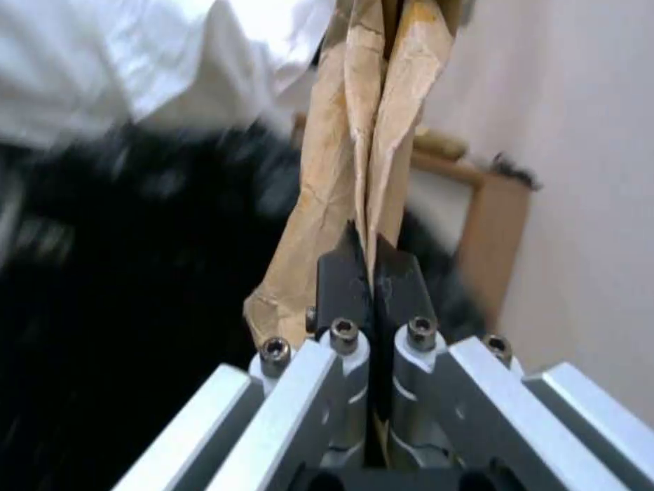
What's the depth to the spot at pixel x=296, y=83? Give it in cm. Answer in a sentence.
The spot at pixel x=296, y=83 appears at a camera distance of 77.0 centimeters.
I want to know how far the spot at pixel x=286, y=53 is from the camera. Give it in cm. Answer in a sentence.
Measured from the camera, the spot at pixel x=286, y=53 is 72.6 centimeters away.
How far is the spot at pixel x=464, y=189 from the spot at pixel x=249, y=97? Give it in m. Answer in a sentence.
The distance of the spot at pixel x=464, y=189 from the spot at pixel x=249, y=97 is about 0.351 meters.
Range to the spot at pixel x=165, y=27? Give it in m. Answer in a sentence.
The range from the camera to the spot at pixel x=165, y=27 is 0.457 meters.
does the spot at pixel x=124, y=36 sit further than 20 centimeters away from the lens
yes
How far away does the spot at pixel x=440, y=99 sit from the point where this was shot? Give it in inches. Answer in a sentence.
The spot at pixel x=440, y=99 lies at roughly 33.5 inches from the camera.
